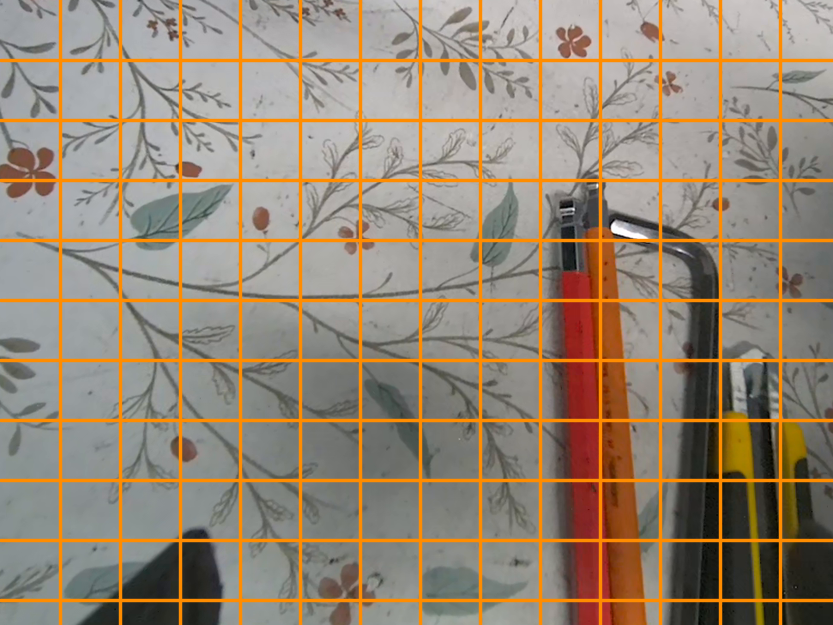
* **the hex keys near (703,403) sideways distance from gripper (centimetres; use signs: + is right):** 7
